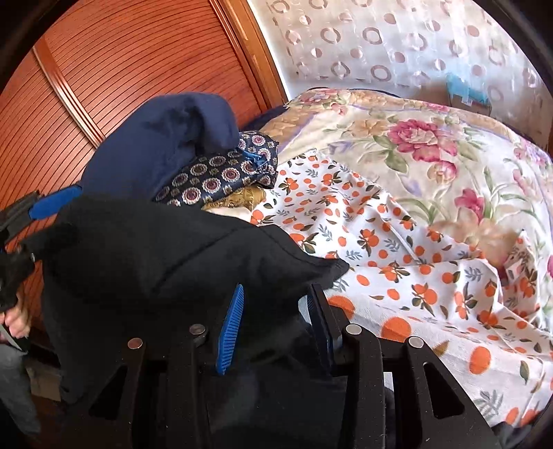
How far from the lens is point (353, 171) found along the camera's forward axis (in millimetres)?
519

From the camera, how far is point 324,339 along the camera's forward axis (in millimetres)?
77

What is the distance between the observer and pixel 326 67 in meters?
1.260

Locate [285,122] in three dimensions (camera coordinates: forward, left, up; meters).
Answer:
(0.724, -0.030, 0.408)

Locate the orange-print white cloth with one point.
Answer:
(397, 276)

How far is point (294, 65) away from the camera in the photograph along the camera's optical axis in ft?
4.482

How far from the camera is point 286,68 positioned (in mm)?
1433

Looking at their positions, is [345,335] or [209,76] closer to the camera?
[345,335]

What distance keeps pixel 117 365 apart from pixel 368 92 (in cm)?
109.1

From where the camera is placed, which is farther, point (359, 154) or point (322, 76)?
point (322, 76)

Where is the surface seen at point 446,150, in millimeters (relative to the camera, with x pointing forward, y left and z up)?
(464, -499, 246)

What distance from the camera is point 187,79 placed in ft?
1.907

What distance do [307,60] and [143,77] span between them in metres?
1.357

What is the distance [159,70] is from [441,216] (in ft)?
2.950

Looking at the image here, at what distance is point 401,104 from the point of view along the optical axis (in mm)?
668

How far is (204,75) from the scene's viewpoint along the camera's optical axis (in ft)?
2.058

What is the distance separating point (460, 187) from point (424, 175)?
0.344 ft

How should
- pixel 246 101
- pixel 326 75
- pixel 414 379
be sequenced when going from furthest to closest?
pixel 326 75 → pixel 246 101 → pixel 414 379
